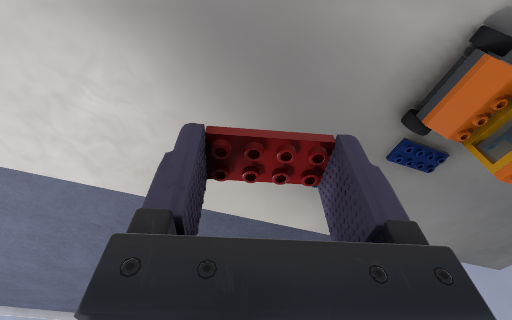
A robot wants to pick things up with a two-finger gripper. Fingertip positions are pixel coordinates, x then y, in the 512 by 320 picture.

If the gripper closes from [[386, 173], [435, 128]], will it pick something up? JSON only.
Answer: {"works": false, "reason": "blocked"}

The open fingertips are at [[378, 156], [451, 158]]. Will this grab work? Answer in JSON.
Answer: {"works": true}

